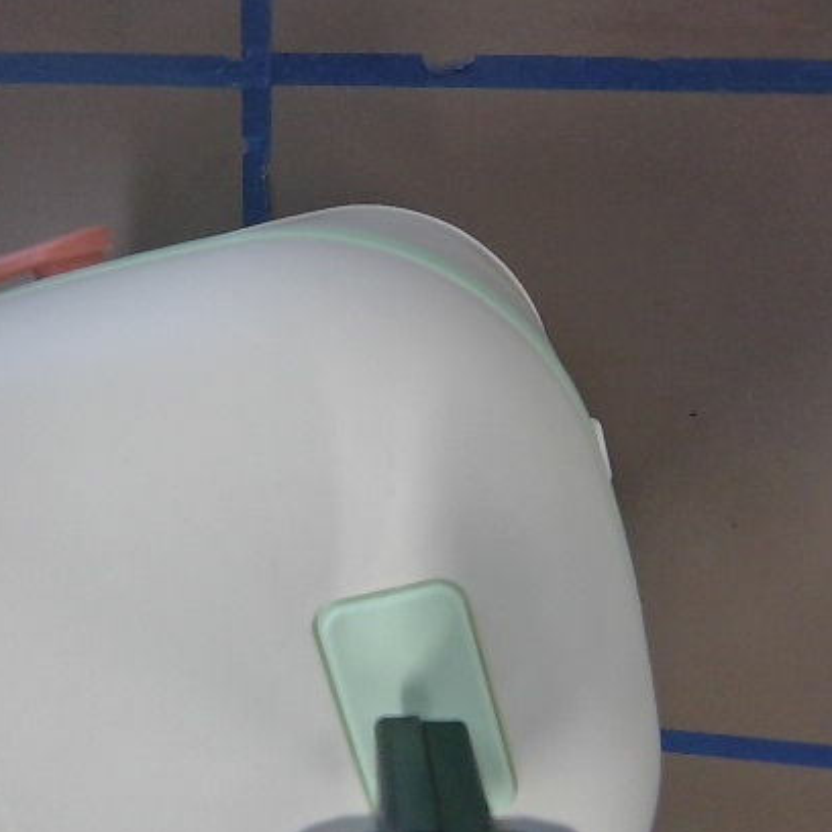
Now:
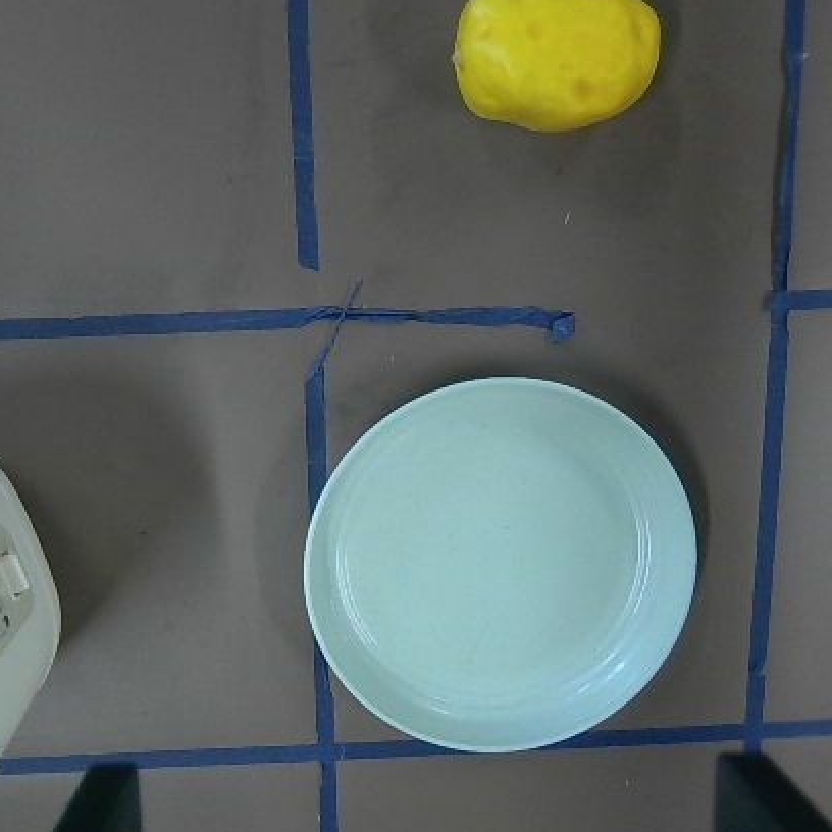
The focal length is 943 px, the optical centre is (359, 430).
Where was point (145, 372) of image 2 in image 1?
[754, 156]
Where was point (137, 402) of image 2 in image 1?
[730, 206]
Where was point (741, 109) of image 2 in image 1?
out of view
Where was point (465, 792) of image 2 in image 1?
out of view
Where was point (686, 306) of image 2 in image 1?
out of view
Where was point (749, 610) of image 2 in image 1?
out of view
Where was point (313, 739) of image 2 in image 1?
out of view
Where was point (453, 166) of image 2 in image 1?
out of view
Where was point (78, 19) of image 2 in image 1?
out of view
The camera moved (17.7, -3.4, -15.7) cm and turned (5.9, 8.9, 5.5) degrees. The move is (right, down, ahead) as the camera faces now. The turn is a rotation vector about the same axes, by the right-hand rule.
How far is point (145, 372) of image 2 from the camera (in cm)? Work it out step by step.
Match in image 1: (754, 156)
Lens distortion: small
With the camera's turn undone = (754, 156) rotated by (-5.9, -8.9, -5.5) degrees = (563, 242)
Disparity in x = 563 - 145 = 418 px
Pixels from centre = 563 - 359 = 204 px
Depth = (focal length * move right - pixels from centre * move ahead) / disparity = (943 * 17.7 - 204 * (-15.7)) / 418 = (16691.1 - (-3202.8)) / 418 = 19893.9 / 418 = 47.6 cm
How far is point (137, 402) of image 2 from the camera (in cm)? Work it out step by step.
Match in image 1: (730, 206)
Lens distortion: small
With the camera's turn undone = (730, 206) rotated by (-5.9, -8.9, -5.5) degrees = (547, 289)
Disparity in x = 547 - 137 = 410 px
Pixels from centre = 547 - 359 = 188 px
Depth = (focal length * move right - pixels from centre * move ahead) / disparity = (943 * 17.7 - 188 * (-15.7)) / 410 = (16691.1 - (-2951.6)) / 410 = 19642.7 / 410 = 47.9 cm
